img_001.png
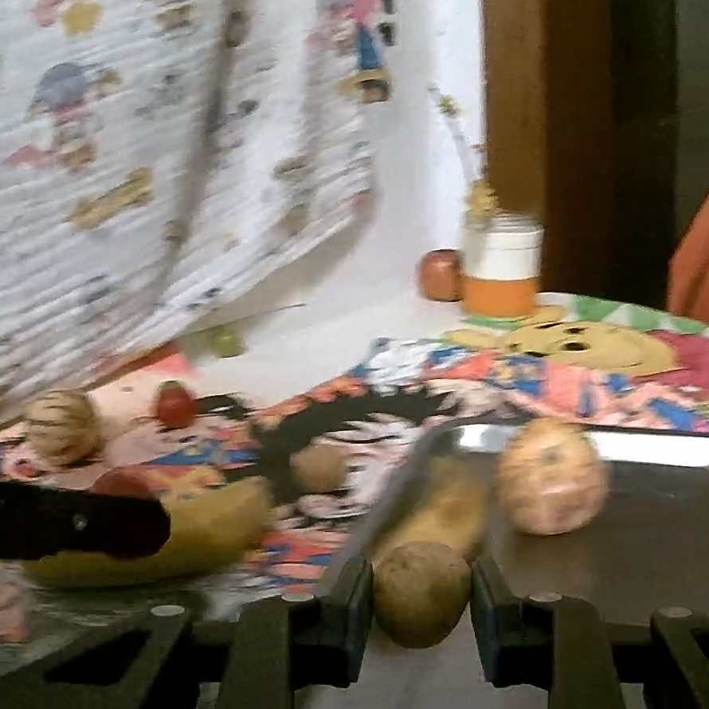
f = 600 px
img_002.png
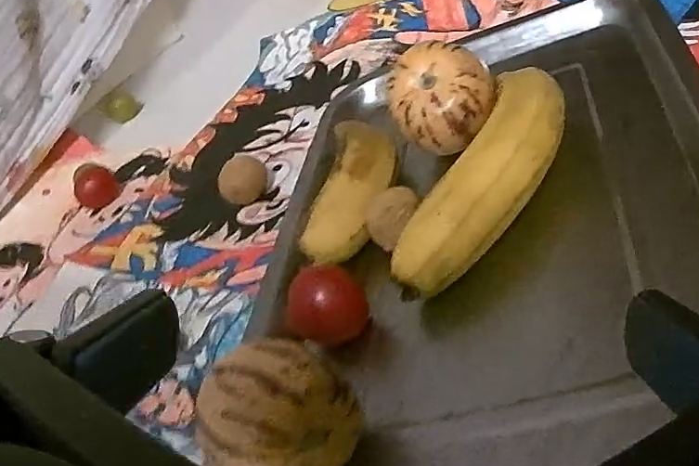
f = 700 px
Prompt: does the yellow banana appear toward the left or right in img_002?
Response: Right.

